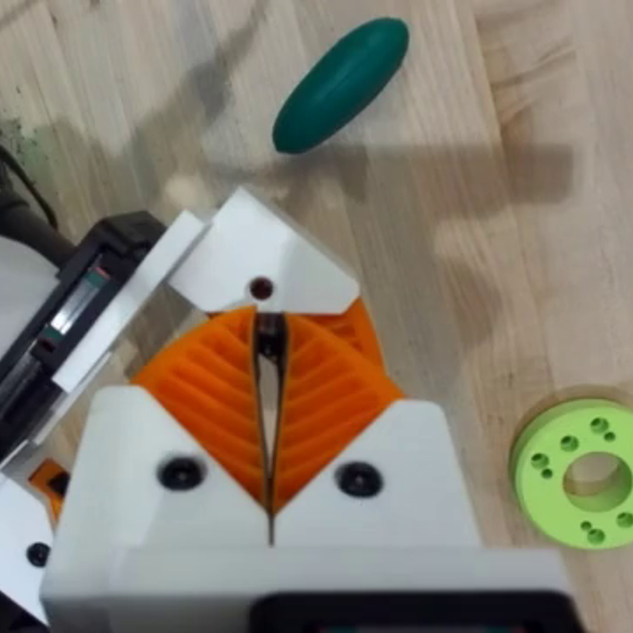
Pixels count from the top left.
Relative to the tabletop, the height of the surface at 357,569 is 0.31 metres.
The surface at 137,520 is 0.31 metres above the tabletop.
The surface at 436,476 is 0.30 metres above the tabletop.
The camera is 0.38 metres above the tabletop.
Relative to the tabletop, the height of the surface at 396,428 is 0.29 metres.
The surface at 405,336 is 0.00 metres above the tabletop.
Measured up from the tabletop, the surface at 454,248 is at 0.00 metres.
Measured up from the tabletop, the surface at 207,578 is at 0.32 metres.
